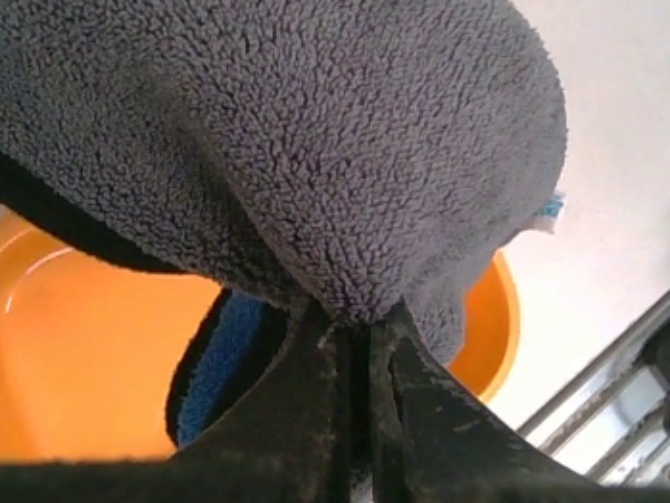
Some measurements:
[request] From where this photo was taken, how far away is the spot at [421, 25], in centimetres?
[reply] about 12.2 cm
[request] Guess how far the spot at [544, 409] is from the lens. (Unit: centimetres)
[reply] about 42.8 cm
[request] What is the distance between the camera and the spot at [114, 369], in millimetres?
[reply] about 376 mm
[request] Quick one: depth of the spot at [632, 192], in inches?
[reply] about 17.8 in
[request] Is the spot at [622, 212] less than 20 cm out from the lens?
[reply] nope
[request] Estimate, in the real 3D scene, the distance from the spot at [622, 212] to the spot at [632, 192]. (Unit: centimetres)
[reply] about 1.4 cm
